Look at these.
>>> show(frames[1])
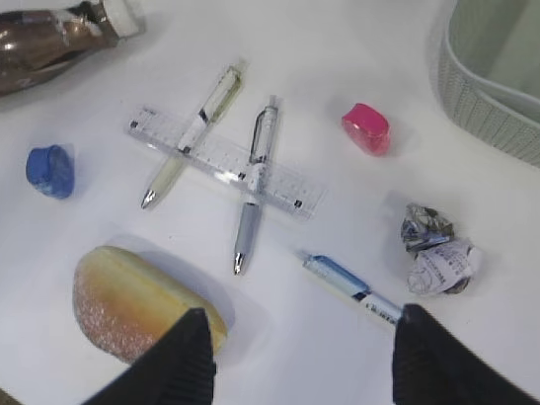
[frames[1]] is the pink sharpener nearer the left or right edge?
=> Right.
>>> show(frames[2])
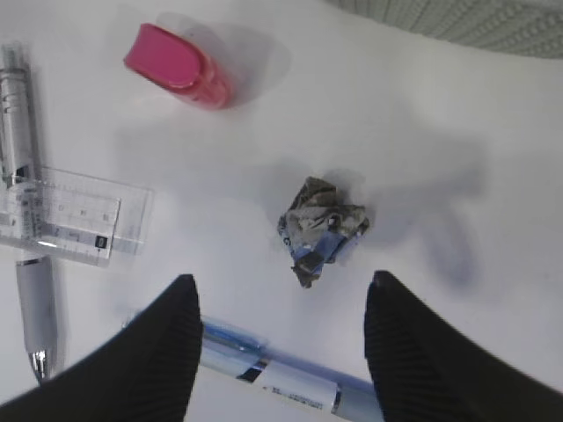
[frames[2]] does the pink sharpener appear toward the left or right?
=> Left.
